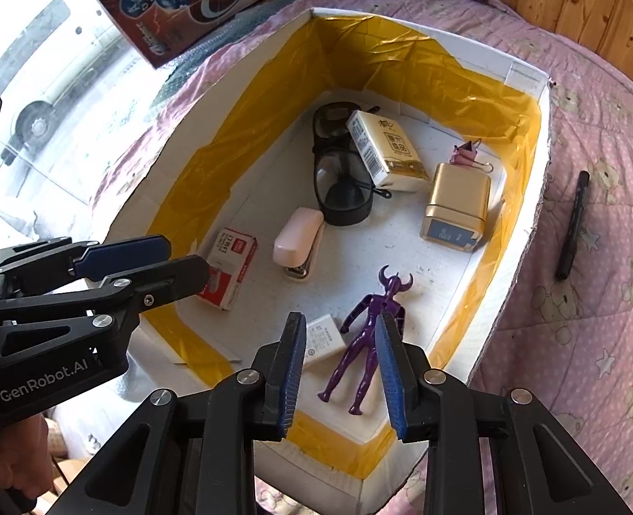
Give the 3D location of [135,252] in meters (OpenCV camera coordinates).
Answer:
(-0.101, -0.002, 0.141)

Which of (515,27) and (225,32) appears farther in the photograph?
(225,32)

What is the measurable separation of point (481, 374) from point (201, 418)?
0.696 ft

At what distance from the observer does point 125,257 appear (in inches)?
5.35

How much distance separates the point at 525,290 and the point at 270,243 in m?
0.236

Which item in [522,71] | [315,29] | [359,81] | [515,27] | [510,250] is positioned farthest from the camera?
[515,27]

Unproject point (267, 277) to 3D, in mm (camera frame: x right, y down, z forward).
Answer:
(-44, 18, 261)

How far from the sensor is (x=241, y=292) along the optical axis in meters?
0.262

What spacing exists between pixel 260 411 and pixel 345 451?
0.142 m

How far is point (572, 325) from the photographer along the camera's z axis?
182mm

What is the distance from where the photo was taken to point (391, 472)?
0.109 metres

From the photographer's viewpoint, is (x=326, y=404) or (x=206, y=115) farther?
(x=326, y=404)

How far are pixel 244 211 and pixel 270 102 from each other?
0.109 metres

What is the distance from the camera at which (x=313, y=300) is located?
24.6 centimetres

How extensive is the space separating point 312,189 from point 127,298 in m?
0.213

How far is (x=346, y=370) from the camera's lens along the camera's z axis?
22.3 cm

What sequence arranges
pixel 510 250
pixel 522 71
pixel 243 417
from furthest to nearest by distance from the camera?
pixel 522 71, pixel 510 250, pixel 243 417

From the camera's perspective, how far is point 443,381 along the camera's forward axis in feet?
0.246

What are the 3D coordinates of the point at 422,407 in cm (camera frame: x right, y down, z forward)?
(2.9, 4.2, 7.0)

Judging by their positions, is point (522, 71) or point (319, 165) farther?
point (319, 165)

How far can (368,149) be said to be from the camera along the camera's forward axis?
22.9 cm

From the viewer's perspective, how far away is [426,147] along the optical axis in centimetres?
26.7

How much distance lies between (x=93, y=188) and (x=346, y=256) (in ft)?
1.462
